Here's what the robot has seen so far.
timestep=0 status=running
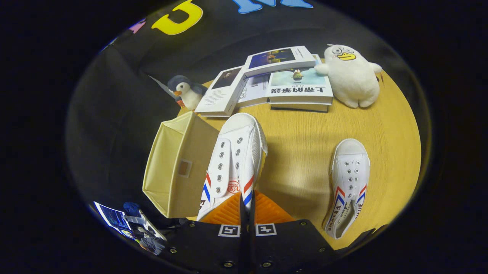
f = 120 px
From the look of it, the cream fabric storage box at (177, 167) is 0.202 m from the camera.
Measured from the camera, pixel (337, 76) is 0.196 m away.
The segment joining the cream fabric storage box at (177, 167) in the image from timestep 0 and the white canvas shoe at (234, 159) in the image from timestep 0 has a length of 0.130 m.
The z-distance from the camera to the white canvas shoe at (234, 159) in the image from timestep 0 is 0.150 m.
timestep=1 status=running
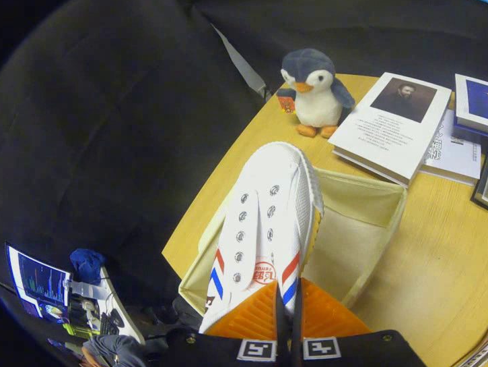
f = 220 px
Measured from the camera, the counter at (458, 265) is 0.195 m away.
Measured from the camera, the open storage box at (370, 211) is 0.276 m away.
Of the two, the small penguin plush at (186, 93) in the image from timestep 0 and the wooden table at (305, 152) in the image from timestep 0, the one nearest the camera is the wooden table.
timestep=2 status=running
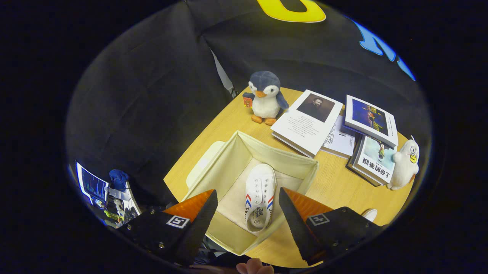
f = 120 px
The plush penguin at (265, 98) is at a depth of 0.392 m.
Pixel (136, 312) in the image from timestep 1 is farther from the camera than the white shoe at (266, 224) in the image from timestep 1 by 0.858 m.
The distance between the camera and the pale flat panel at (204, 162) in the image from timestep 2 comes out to 0.465 m.
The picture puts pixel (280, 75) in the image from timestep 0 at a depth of 0.312 m.
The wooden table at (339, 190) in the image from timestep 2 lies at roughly 0.278 m from the camera.
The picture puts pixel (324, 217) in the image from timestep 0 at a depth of 0.184 m.
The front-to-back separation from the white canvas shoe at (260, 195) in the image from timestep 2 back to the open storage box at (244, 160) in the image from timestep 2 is 0.086 m.
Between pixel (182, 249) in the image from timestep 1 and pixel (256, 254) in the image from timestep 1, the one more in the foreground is pixel (256, 254) in the image from timestep 1.
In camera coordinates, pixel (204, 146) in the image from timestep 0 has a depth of 0.273 m.
